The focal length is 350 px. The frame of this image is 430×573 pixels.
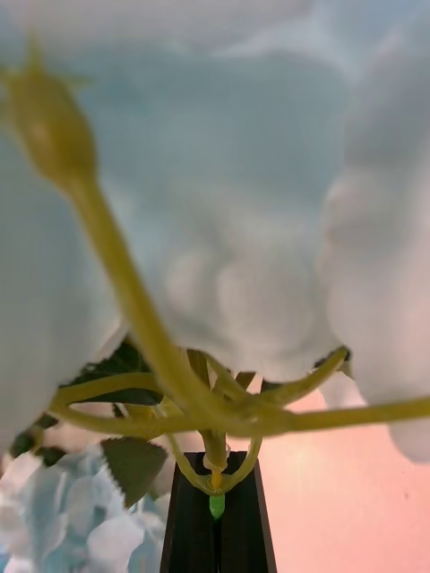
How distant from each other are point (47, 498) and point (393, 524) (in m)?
0.20

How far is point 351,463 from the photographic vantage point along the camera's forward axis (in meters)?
0.20

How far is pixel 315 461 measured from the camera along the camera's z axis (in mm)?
205

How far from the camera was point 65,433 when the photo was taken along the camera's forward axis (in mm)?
261

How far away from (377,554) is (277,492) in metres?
0.06

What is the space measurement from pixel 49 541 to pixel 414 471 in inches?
7.88

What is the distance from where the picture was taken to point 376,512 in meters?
0.20

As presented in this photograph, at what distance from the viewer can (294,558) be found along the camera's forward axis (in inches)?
8.48

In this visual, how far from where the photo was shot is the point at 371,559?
0.659 feet

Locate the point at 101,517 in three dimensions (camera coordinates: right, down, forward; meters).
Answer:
(-0.066, 0.140, 0.212)

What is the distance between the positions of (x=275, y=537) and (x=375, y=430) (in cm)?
9.6

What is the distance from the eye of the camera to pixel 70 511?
0.20m

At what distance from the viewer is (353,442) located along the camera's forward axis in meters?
0.20

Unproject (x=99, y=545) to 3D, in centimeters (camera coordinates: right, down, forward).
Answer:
(-6.2, 14.5, 19.5)

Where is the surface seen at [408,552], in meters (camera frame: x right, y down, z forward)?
(0.110, 0.148, 0.194)

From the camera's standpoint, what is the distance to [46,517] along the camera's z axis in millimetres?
197

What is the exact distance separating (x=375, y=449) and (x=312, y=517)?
59 mm

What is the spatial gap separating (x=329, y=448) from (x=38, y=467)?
0.18 metres
